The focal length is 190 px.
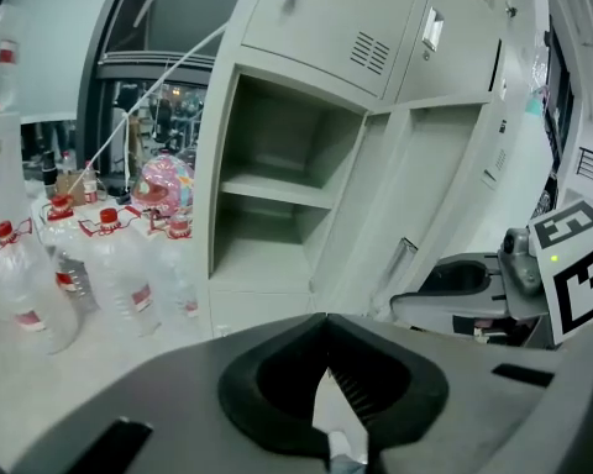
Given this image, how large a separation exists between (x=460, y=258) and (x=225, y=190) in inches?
16.15

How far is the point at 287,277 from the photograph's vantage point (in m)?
0.496

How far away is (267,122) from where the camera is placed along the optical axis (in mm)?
597

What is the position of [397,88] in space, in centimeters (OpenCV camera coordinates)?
(18.3, -28.4, 25.6)

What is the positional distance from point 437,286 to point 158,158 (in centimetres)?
101.7

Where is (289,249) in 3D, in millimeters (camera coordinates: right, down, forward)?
(-23, 42, 609)

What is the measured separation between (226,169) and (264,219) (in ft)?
1.044

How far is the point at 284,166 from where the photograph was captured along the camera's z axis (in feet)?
2.288

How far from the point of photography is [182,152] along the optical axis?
39.49 inches

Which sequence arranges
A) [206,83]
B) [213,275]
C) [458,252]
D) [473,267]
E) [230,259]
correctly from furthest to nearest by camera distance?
[206,83]
[458,252]
[230,259]
[213,275]
[473,267]

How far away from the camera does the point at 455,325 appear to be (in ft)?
0.344

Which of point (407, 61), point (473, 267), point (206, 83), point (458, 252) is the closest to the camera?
point (473, 267)

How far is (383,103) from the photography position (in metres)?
0.272

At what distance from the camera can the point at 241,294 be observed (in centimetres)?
45.4

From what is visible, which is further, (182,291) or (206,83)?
(206,83)

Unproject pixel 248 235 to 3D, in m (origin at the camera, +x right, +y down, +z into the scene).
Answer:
(-0.160, -0.005, 0.626)

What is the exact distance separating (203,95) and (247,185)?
89.6 centimetres

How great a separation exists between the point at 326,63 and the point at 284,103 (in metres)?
0.399

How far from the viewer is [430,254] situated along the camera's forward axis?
0.433 ft

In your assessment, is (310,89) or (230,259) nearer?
(310,89)

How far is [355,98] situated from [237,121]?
463 mm

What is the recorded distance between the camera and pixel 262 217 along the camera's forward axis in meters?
0.756

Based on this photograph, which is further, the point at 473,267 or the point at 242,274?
the point at 242,274
